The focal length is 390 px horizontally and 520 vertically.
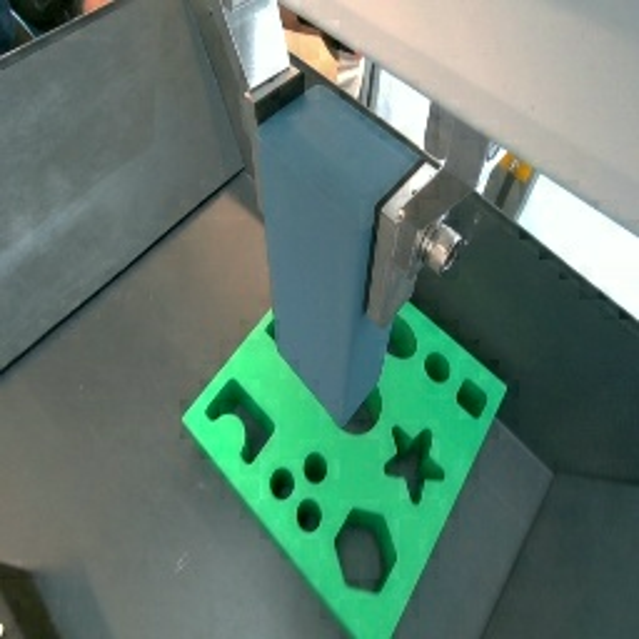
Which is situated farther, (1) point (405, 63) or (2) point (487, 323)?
(2) point (487, 323)

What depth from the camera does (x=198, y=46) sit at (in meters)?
0.541

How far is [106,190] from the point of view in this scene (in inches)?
19.09

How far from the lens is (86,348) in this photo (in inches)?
17.90

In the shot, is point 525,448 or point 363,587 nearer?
point 363,587

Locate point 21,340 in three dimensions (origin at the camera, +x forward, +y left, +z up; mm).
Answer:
(441, 333, -18)

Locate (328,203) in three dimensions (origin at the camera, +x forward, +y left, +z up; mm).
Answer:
(121, -5, 27)

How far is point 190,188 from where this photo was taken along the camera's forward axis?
0.540 metres

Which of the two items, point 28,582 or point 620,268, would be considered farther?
point 620,268

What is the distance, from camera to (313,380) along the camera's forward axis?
0.189m

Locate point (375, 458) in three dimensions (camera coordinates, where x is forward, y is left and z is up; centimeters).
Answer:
(36.0, -5.9, -9.6)

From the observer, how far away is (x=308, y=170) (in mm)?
124

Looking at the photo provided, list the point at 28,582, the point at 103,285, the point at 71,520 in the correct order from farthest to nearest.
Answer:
the point at 103,285 > the point at 71,520 > the point at 28,582

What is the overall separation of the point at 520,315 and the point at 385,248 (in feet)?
1.037

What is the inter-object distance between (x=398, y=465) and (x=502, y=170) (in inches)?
9.79

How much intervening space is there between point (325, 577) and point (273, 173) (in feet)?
0.885

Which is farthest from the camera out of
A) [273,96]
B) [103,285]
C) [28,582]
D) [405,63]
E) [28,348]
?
[103,285]

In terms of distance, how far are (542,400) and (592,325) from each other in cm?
8.0

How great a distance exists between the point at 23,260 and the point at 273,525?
1.197 ft

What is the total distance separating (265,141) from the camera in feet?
0.437

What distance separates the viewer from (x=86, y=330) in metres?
0.464

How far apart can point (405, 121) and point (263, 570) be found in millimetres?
426

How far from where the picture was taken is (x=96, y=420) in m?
0.419
